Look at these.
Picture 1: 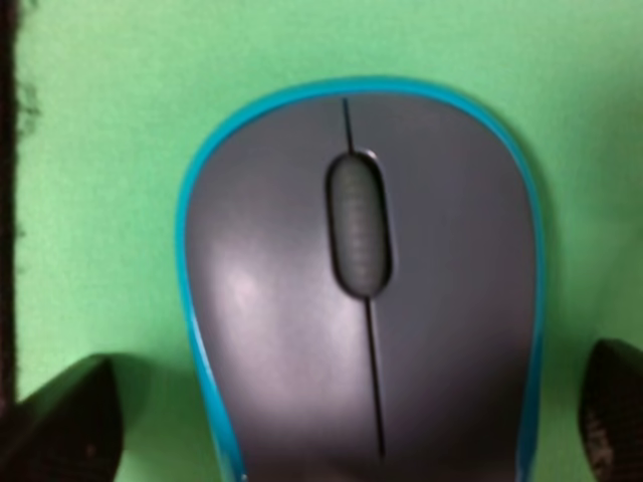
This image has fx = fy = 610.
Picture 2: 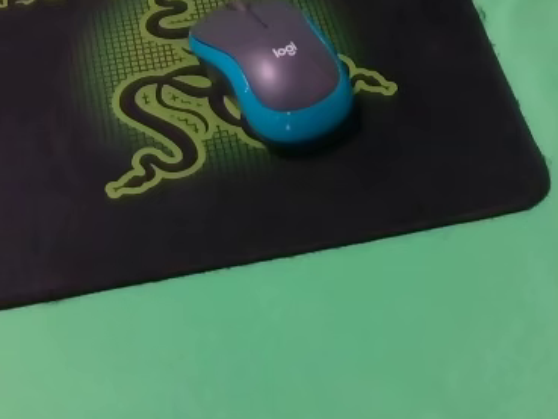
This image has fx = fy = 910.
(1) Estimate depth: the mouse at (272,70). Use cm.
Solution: The mouse at (272,70) sits about 41.9cm away.
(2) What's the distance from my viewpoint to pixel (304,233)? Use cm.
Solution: That's 41.1cm.
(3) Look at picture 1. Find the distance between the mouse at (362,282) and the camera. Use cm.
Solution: Maybe 8.3cm.
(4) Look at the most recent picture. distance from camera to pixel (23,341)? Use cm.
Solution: It's 38.4cm away.
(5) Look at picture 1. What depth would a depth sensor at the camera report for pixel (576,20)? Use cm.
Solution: Around 9.6cm.
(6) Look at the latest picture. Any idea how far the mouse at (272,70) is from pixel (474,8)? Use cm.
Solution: About 13.5cm.
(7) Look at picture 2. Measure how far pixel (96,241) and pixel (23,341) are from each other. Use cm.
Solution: Approximately 5.4cm.
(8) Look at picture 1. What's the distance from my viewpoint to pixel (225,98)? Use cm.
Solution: Estimated at 9.9cm.
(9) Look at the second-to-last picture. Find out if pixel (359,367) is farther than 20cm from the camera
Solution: nope
